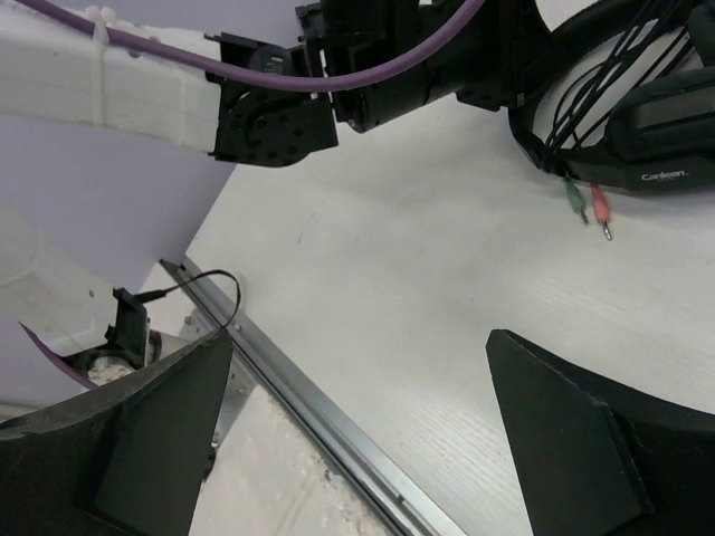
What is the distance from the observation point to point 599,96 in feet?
1.084

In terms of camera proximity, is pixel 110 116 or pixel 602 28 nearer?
pixel 110 116

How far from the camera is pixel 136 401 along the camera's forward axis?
0.089 m

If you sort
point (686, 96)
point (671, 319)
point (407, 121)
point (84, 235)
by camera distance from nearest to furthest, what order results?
point (686, 96), point (671, 319), point (407, 121), point (84, 235)

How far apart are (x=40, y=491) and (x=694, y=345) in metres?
0.307

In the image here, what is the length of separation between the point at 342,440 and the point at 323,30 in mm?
315

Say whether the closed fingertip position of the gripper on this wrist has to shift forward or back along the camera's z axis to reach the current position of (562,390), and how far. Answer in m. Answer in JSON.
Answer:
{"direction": "back", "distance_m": 0.054}

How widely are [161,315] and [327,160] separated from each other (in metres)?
0.352

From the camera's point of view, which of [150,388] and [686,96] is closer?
[150,388]

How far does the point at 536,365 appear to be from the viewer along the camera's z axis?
0.357 feet

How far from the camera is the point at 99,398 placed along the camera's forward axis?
0.295 feet

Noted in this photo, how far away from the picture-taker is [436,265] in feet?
1.286

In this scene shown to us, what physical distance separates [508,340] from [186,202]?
71.0 cm

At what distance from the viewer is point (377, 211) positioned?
1.531 ft

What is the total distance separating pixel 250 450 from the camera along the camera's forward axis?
0.442m

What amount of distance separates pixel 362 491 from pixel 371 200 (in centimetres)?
28.4

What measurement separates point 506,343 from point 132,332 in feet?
1.341

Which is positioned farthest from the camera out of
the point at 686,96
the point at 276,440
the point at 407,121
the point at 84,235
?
the point at 84,235

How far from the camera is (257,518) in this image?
0.403 meters

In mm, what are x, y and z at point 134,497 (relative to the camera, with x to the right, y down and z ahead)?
(-46, 45, 87)

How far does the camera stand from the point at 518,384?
12.1 centimetres

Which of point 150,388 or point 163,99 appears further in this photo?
point 163,99

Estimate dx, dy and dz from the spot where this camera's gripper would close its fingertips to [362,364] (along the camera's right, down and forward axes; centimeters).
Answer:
(0.2, 6.2, 25.2)

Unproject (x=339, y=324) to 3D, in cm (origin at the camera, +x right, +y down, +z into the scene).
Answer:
(-2.4, 5.3, 43.9)

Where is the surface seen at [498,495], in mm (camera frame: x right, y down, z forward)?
(90, 149, 289)

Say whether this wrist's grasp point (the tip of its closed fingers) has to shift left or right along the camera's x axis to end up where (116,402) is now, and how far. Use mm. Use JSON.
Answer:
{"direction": "left", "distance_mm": 47}

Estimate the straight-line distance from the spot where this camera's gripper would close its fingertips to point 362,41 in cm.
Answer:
19.3
